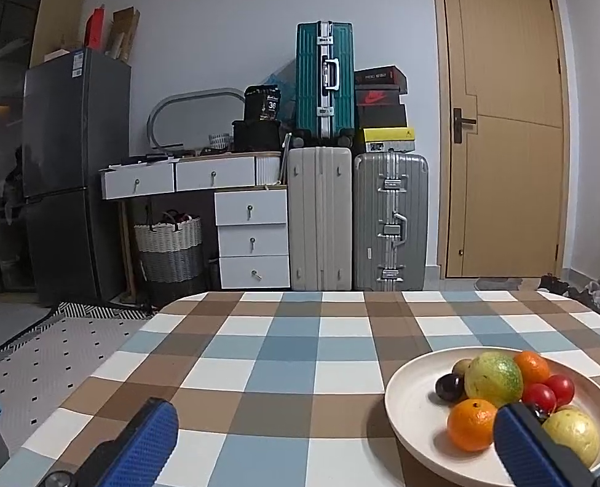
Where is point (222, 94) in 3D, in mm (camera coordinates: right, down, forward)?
(-548, -1046, 2472)

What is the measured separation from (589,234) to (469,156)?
4.124 feet

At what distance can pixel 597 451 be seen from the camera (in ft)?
0.579

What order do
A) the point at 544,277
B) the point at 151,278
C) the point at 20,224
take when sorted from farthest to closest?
the point at 544,277 → the point at 20,224 → the point at 151,278

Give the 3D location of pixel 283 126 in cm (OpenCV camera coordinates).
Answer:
(-9.9, -63.6, 199.1)

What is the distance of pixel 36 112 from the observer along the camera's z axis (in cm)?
201.5

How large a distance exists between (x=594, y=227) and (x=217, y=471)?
330.8cm

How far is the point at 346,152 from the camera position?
1.848m

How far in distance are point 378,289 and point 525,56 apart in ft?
7.766

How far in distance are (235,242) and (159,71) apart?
1.620 meters

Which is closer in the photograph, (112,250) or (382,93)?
(382,93)

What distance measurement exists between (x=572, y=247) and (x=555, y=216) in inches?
13.84

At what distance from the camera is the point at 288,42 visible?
2.494 m

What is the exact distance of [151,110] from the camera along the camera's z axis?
8.578ft

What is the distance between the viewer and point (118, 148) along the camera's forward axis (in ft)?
7.901

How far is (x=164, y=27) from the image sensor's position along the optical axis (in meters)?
2.486

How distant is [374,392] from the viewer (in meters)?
0.359

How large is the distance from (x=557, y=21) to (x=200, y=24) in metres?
2.981

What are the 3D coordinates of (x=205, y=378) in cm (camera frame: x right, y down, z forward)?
(-10.7, 14.6, 39.2)

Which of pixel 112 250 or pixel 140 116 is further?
pixel 140 116

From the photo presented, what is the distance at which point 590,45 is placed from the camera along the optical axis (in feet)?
7.205

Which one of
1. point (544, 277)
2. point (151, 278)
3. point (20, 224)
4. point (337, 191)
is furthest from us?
point (544, 277)
